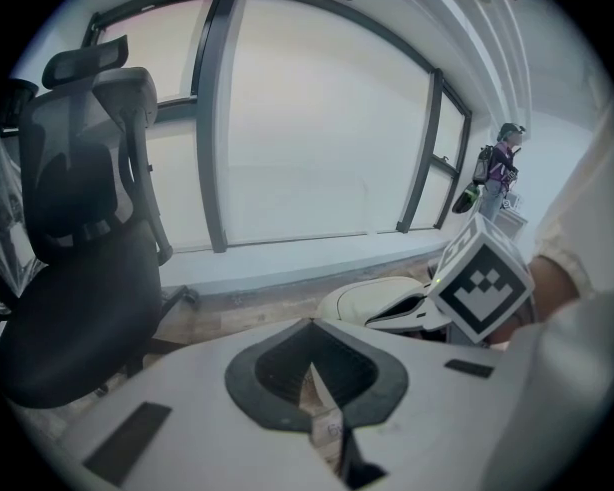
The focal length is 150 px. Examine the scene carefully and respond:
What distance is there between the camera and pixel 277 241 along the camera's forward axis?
103.0 cm

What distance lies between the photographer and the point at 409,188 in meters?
1.247

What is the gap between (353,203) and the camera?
3.664 feet

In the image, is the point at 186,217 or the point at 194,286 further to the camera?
the point at 186,217

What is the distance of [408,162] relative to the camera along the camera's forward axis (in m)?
1.087

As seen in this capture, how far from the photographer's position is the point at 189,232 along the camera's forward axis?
0.804m

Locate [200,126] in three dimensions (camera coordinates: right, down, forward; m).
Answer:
(-0.500, -0.553, 0.504)

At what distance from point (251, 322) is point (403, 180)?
1.565 metres

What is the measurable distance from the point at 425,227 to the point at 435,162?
2.791 feet

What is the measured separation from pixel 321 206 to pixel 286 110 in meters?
0.641

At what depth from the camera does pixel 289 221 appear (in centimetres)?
101.6

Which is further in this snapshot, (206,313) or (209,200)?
(209,200)

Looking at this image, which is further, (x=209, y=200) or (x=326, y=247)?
(x=326, y=247)

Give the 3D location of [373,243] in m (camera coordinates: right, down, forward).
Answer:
(0.537, -0.015, 1.158)

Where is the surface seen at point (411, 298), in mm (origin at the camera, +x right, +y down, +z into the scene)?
(134, 69, 167)

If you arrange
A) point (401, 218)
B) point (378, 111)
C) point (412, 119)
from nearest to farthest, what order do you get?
point (378, 111)
point (412, 119)
point (401, 218)

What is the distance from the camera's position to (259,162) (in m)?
0.765

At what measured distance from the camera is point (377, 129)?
2.815 feet

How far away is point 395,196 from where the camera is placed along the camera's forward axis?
123.5cm

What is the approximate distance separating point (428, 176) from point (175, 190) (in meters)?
2.138

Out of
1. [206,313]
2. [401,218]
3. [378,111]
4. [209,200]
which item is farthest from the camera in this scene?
[401,218]

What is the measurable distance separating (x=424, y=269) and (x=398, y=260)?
24.2 cm

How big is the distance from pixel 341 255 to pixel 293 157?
2.227ft
